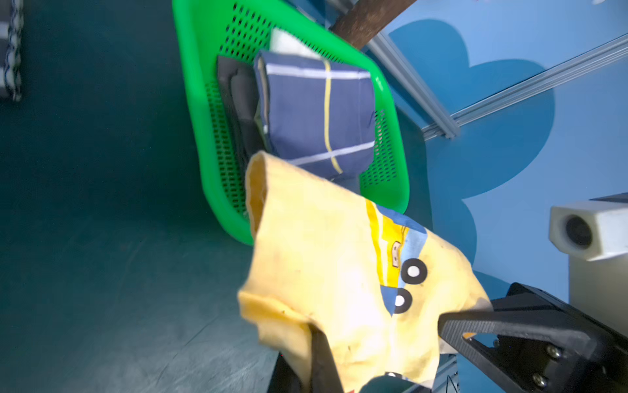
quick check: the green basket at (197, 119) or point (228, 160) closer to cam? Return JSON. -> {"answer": "green basket at (197, 119)"}
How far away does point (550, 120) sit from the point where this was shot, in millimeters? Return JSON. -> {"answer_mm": 574}
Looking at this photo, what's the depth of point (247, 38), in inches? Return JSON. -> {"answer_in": 10.4}
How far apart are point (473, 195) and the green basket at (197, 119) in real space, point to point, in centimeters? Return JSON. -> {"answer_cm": 77.9}
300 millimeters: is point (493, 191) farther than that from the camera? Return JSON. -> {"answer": true}
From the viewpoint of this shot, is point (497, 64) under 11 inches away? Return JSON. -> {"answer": false}
